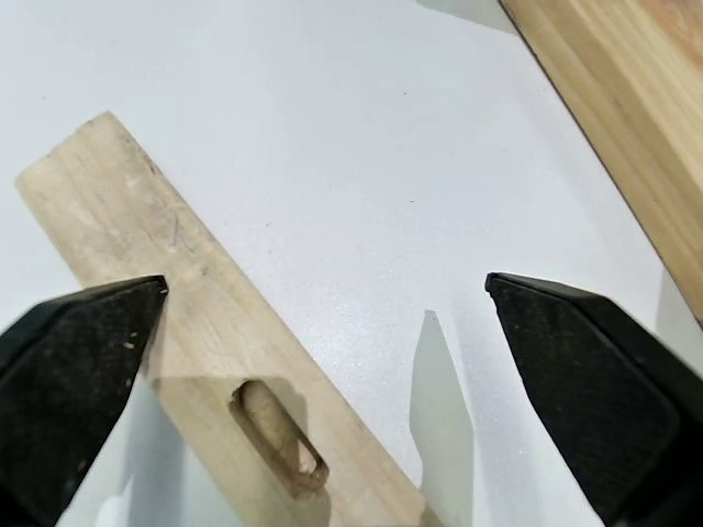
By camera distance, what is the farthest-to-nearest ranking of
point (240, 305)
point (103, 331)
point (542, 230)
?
point (542, 230), point (240, 305), point (103, 331)

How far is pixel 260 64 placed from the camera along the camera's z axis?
0.481 ft

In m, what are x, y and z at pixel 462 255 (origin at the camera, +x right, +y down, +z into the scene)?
(0.045, -0.008, 0.129)

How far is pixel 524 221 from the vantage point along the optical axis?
0.137m

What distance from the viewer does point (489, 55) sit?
16.6cm

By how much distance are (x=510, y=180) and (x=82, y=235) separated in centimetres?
16.1

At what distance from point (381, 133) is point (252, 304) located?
0.092 metres

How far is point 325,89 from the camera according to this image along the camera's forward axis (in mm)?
147

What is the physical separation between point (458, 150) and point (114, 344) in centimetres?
14.1

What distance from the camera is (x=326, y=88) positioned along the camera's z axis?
5.79 inches

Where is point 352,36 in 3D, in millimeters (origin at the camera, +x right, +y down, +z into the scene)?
(3, -113, 158)

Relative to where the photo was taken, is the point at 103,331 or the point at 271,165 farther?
the point at 271,165

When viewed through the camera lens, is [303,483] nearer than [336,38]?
Yes

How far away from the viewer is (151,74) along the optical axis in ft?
0.448

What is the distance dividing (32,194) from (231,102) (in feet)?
0.254

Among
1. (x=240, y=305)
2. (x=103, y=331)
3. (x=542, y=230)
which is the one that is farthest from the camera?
(x=542, y=230)

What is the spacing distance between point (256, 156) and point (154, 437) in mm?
101

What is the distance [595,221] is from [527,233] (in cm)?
3.3

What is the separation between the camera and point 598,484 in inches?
2.41

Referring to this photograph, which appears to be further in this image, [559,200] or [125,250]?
[559,200]

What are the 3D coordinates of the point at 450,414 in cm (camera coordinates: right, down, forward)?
(3.4, 4.5, 10.8)

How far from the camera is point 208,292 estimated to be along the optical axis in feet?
0.332

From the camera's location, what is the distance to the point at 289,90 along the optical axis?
5.67 inches
